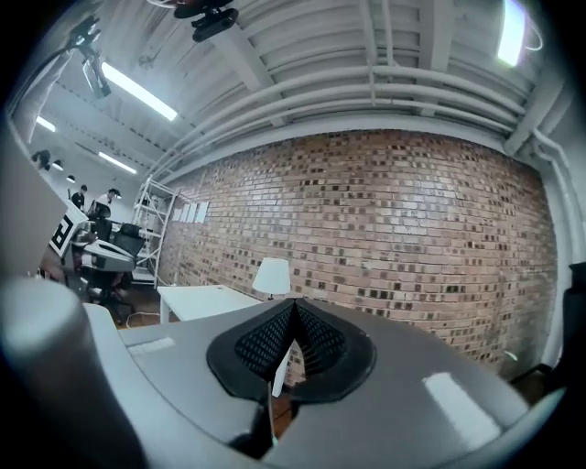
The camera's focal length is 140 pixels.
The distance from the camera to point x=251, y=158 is 1.52 metres.
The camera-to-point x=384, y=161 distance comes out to 0.93 metres.
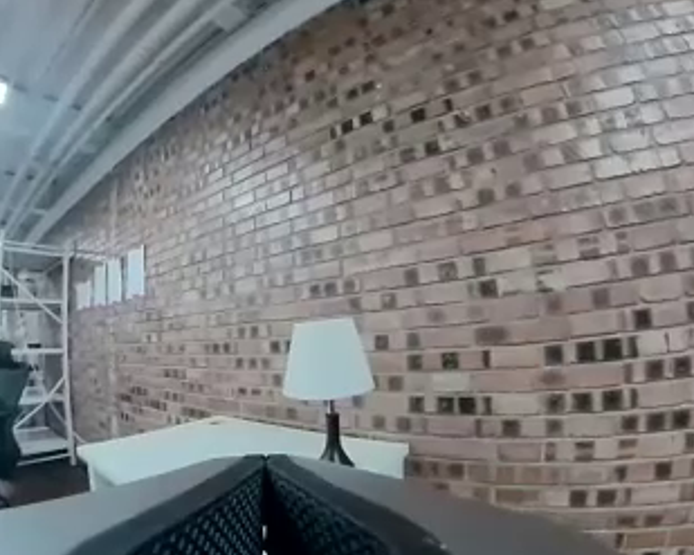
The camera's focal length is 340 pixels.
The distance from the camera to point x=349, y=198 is 1.12 metres.
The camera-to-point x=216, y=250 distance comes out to 1.40 metres.
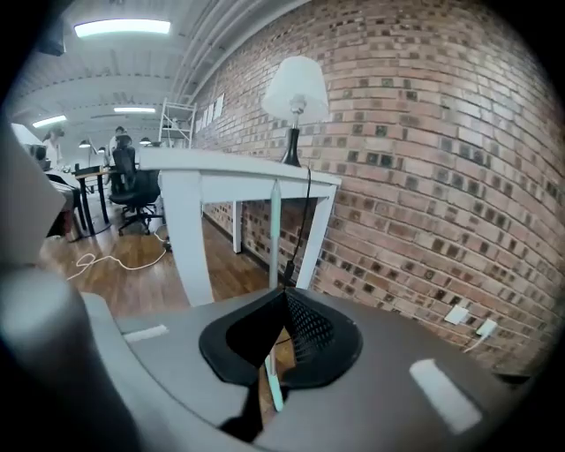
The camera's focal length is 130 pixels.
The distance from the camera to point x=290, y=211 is 0.77 metres.
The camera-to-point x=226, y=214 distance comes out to 1.33 metres.
